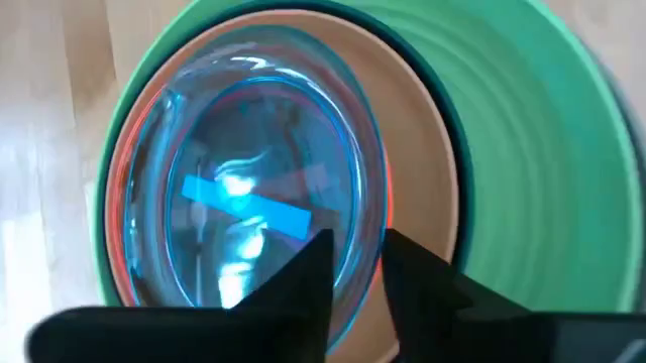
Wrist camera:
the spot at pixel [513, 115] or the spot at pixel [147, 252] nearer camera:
The spot at pixel [513, 115]
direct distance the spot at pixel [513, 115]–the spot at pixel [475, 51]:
1.3 inches
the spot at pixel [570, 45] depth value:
5.2 inches
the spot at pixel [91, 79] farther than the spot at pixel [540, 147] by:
4.8 inches
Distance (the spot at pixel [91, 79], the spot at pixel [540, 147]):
12.1 inches
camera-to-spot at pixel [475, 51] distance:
5.7 inches
